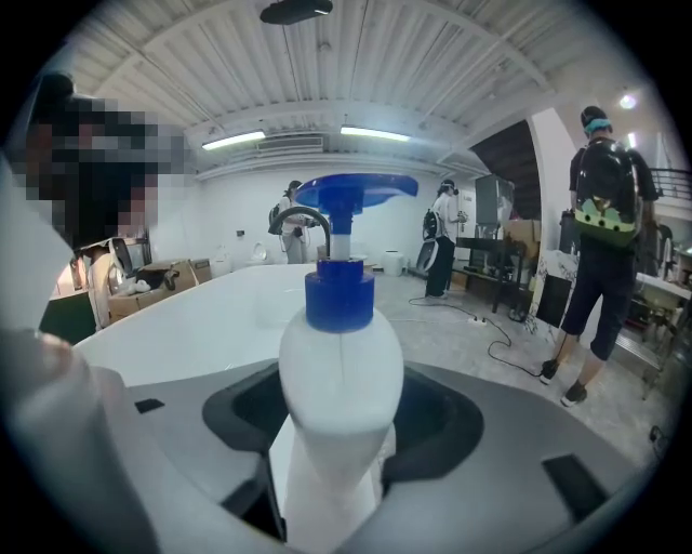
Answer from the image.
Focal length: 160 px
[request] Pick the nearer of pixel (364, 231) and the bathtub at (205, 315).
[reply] The bathtub at (205, 315)
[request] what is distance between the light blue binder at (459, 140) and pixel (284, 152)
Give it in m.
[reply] Light blue binder not visible
